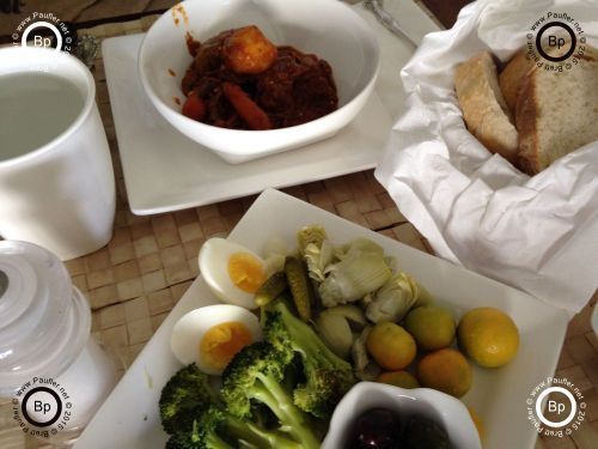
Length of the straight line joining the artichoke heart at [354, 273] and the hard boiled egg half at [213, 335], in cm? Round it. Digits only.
10

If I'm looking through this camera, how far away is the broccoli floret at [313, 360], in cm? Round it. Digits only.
54

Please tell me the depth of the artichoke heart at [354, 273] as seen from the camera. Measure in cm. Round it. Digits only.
57

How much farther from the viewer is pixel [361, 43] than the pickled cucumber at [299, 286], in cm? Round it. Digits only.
18

